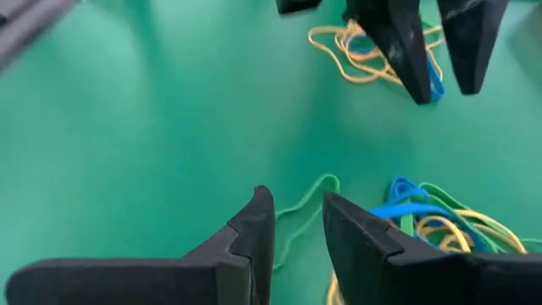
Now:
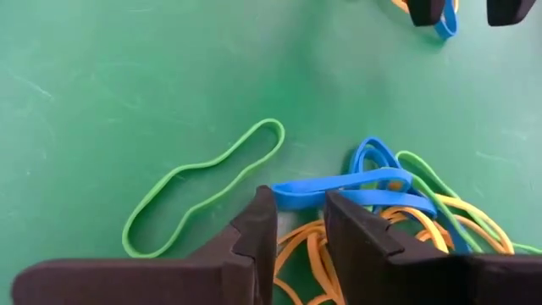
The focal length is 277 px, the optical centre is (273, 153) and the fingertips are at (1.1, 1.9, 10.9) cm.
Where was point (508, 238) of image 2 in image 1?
[519, 239]
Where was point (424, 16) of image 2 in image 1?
[418, 97]
